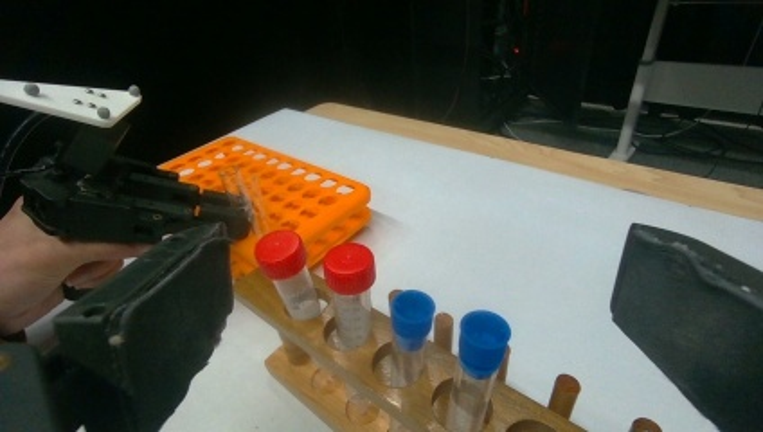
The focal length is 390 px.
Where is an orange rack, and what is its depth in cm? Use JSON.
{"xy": [310, 200], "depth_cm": 35.0}
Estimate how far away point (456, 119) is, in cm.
167.7
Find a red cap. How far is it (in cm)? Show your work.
Location: (348, 261)
Edges: (350, 243), (350, 294)
Size in the image = 294 - 243 = 51 px
Physical size ≈ 2.0 cm
Distance = focal length * physical size / size in the image = 390 * 2.0 / 51 = 15.3 cm
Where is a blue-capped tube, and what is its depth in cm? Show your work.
Location: (486, 330)
Edges: (455, 369), (496, 375)
Size in the image = sqrt((496 - 455)^2 + (375 - 369)^2) = 41 px
Physical size ≈ 1.4 cm
Distance = focal length * physical size / size in the image = 390 * 1.4 / 41 = 13.3 cm
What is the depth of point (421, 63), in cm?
158.7
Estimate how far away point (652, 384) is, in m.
0.233
